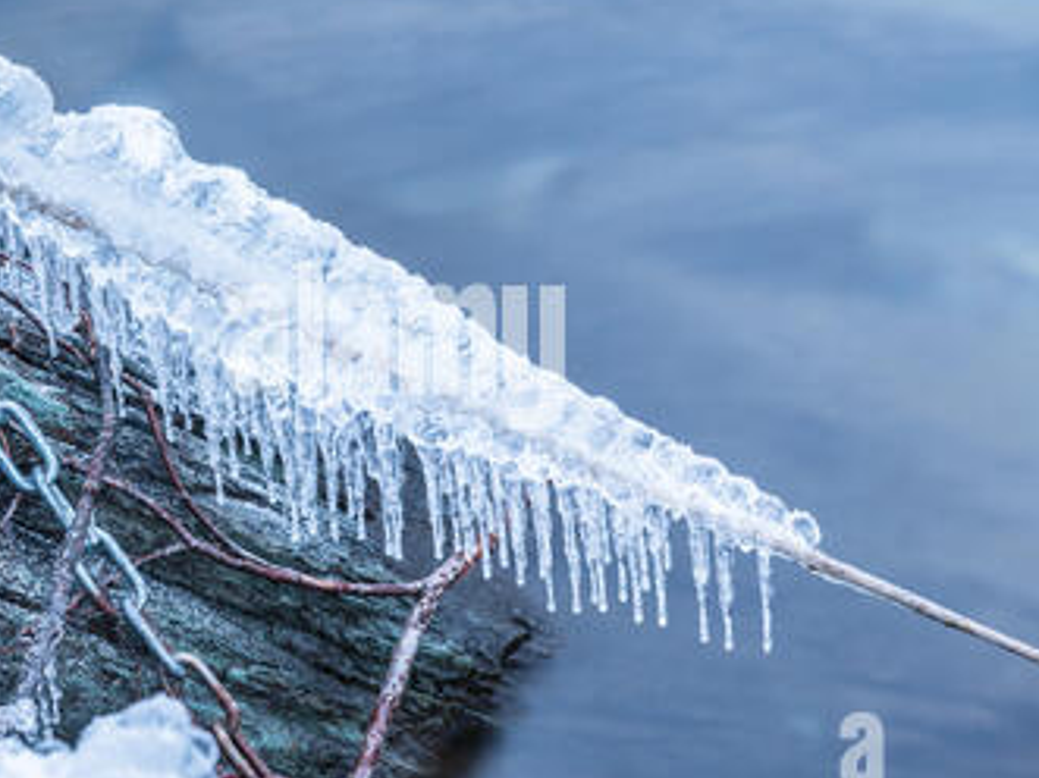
Prompt: How far does the rusty chain seen at (111, 556) sit from the thin branch seen at (70, 550)?
Response: around 3 cm

